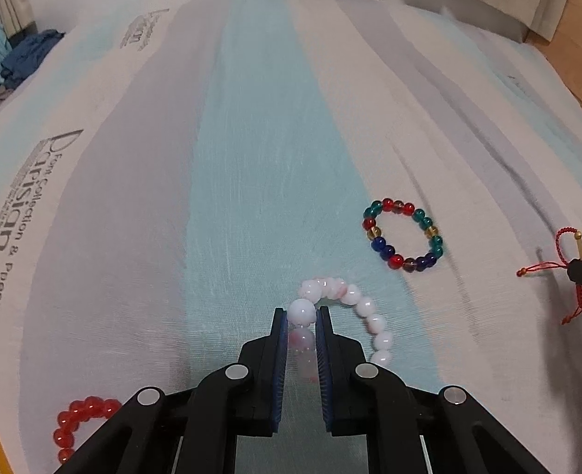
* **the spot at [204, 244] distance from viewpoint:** 19.4 centimetres
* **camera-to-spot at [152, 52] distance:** 44.2 centimetres
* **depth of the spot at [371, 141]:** 27.4 centimetres
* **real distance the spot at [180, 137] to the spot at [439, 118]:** 31.8 centimetres
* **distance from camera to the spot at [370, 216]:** 21.1 centimetres
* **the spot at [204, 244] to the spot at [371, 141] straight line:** 19.3 centimetres
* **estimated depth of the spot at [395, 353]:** 15.4 centimetres
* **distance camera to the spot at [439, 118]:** 32.0 centimetres
